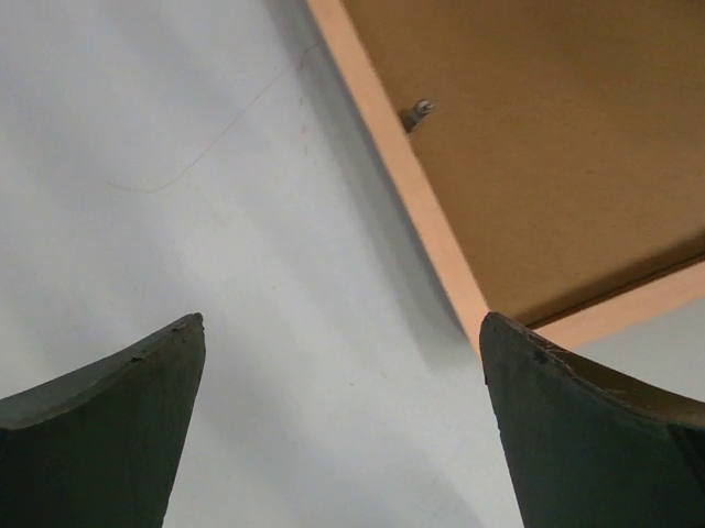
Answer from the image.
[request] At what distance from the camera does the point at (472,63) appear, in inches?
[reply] 9.3 in.
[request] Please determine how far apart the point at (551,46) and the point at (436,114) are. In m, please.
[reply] 0.062 m.
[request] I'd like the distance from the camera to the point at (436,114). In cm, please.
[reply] 24.1 cm.
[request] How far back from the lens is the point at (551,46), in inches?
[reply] 9.0 in.
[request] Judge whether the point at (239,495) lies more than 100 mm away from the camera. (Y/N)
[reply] Y.
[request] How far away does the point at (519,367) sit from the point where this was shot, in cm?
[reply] 11.6 cm.
